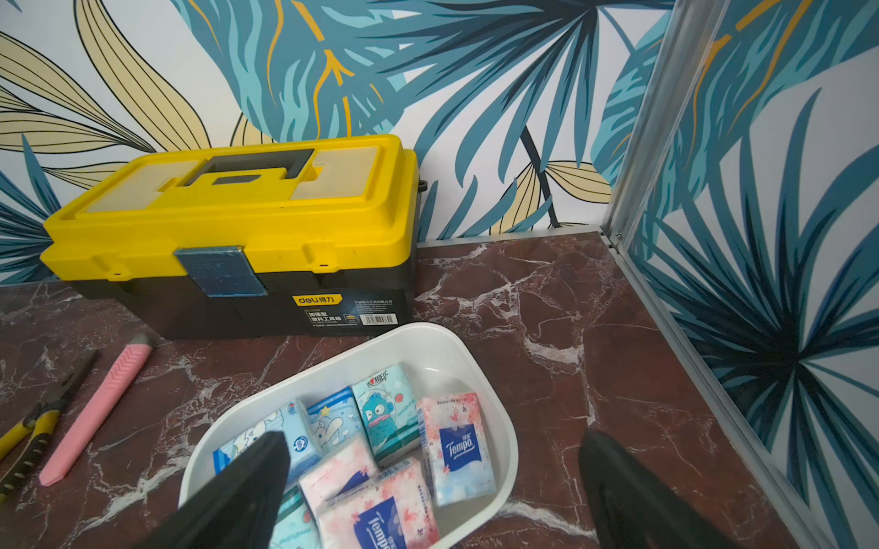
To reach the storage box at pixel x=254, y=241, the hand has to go left.
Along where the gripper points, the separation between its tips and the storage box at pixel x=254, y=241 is 19.6 cm.
